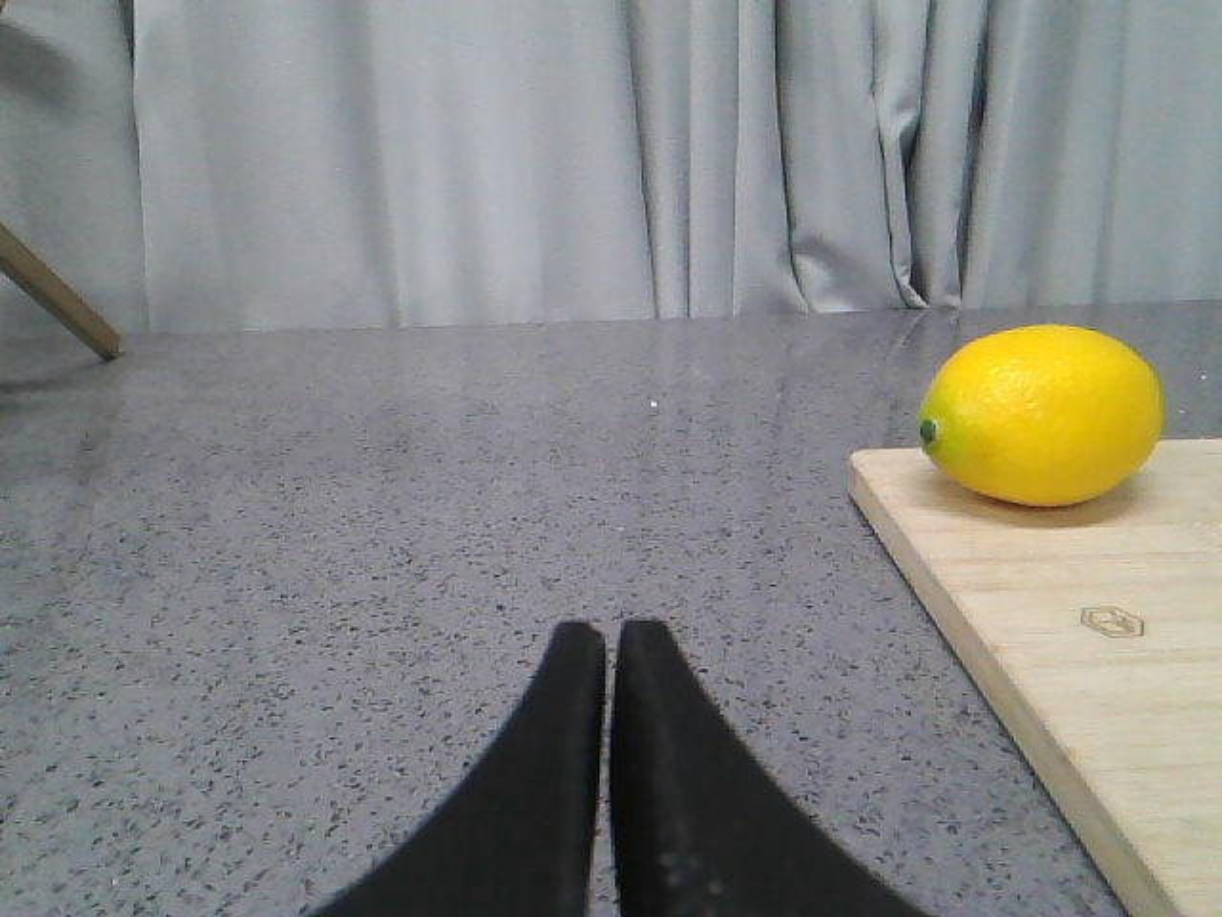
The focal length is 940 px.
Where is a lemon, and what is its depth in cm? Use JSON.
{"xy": [1041, 415], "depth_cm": 31.0}
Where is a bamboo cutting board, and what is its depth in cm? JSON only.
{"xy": [1079, 612], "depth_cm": 27.7}
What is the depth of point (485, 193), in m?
0.68
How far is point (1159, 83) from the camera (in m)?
0.70
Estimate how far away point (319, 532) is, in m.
0.38
